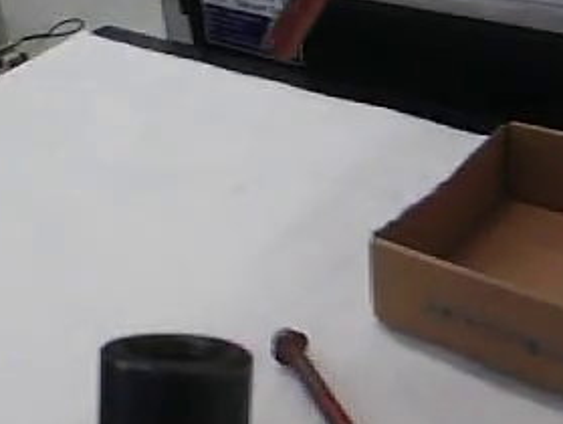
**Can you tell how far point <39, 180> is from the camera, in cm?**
69.0 centimeters

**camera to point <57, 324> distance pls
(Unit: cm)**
54.4 centimeters

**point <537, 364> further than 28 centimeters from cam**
yes

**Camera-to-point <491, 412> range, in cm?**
45.9 centimeters

